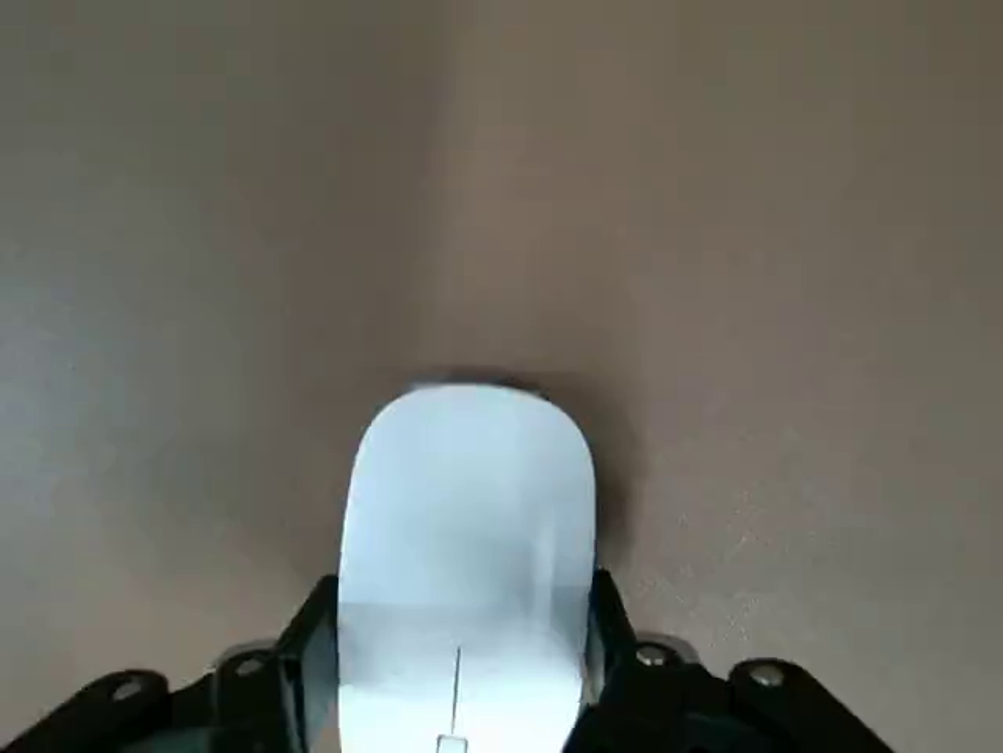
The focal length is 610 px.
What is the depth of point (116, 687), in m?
0.097
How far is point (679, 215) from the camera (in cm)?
14.5
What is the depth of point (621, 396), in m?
0.149
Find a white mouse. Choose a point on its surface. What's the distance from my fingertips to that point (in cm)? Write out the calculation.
Where the fingertips would meet: pixel (470, 592), depth ≈ 15.6 cm
White mouse: pixel (467, 540), depth ≈ 13.2 cm
Forward = object depth - fingertip depth = 13.2 - 15.6 = -2.4 cm
Right of the fingertips ≈ 0.1 cm
Down from the fingertips ≈ -2.0 cm
Distance = √(forward² + right² + down²) = √((-2.4)² + 0.1² + (-2.0)²) = 3.1 cm
